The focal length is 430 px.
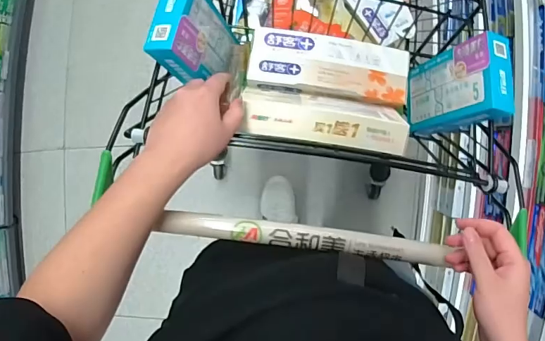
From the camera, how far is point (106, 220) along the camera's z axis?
0.372 metres

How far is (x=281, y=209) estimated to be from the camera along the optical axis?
1360 mm

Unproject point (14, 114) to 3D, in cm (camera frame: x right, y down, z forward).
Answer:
(-92.8, -26.0, 138.2)

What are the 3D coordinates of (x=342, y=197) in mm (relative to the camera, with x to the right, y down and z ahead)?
(225, 83, 1380)

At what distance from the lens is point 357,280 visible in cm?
35.8

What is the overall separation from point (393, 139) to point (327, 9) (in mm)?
424

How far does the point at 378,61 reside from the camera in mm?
642

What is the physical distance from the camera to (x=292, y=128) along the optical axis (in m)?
0.563

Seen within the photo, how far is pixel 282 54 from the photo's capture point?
2.093ft

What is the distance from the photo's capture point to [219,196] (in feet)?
4.651

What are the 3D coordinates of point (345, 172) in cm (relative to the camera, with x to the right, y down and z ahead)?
(22.9, 0.3, 136.6)

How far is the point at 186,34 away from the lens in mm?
529

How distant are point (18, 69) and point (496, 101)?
1537mm

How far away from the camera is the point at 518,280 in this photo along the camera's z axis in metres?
0.368

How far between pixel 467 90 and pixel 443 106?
62 mm
